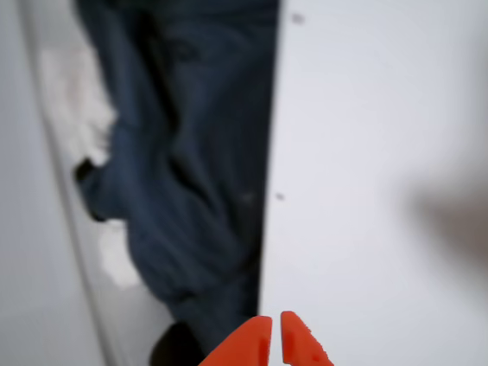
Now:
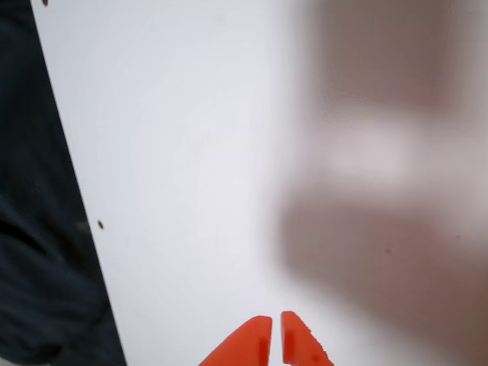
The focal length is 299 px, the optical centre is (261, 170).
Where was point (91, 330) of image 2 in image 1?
[220, 287]
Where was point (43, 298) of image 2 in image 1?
[200, 248]
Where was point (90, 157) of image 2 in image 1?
[294, 144]
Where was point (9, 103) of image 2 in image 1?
[225, 97]
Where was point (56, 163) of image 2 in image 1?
[243, 146]
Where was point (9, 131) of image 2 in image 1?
[220, 117]
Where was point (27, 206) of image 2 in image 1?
[213, 174]
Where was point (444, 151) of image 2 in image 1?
out of view
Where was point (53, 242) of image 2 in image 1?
[222, 206]
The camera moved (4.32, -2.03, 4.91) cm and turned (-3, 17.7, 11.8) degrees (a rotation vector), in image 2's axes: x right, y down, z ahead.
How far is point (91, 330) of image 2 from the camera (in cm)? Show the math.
Match in image 1: (220, 287)
Lens distortion: small
Without the rotation = (220, 287) rotated by (3, -17.7, -11.8) degrees = (147, 294)
Shift in x = 147 - 91 = 56 px
Pixels from centre = 147 - 261 = -114 px
Depth = (focal length * move right - pixels from centre * move ahead) / shift = (299 * 4.32 - (-114) * 4.91) / 56 = (1291.68 - (-559.74)) / 56 = 1851.42 / 56 = 33.1 cm
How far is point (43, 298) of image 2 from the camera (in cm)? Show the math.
Match in image 1: (200, 248)
Lens distortion: small
Without the rotation = (200, 248) rotated by (3, -17.7, -11.8) degrees = (115, 261)
Shift in x = 115 - 43 = 72 px
Pixels from centre = 115 - 261 = -146 px
Depth = (focal length * move right - pixels from centre * move ahead) / shift = (299 * 4.32 - (-146) * 4.91) / 72 = (1291.68 - (-716.86)) / 72 = 2008.54 / 72 = 27.9 cm
